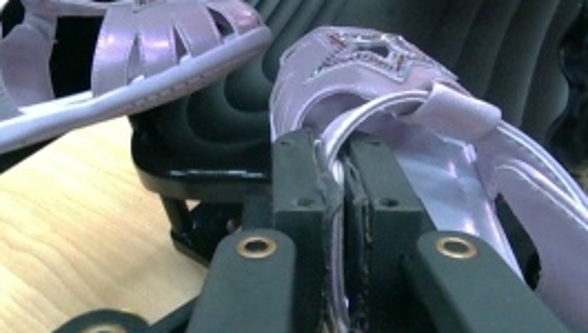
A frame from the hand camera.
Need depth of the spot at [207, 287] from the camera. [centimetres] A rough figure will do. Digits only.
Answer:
6
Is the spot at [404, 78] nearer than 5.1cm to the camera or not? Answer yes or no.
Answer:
No
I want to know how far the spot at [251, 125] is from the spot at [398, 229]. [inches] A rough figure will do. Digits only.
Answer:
8
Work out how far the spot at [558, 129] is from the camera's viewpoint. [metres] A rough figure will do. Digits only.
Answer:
0.12
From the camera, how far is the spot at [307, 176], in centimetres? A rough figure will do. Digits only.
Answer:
9
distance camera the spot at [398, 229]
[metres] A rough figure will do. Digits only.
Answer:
0.08
